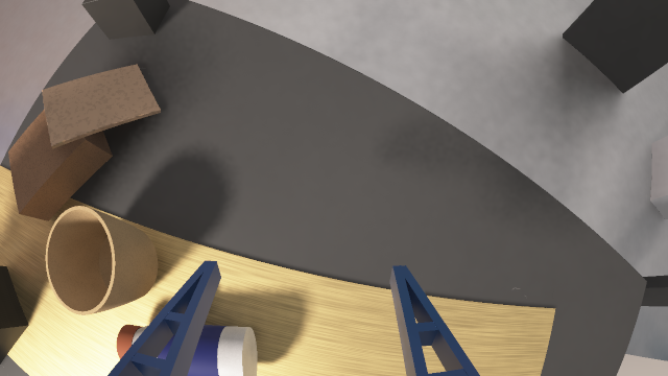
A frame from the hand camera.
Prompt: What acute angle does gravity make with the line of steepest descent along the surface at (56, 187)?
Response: Around 0°

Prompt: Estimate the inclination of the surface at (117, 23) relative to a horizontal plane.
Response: Around 90°

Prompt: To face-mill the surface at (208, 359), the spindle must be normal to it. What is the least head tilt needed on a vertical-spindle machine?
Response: Around 13°

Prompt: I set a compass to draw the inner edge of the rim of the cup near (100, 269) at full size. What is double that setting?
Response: Around 63 millimeters

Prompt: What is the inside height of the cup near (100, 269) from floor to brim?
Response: Around 55 millimeters

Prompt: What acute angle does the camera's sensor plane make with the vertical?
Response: Around 76°

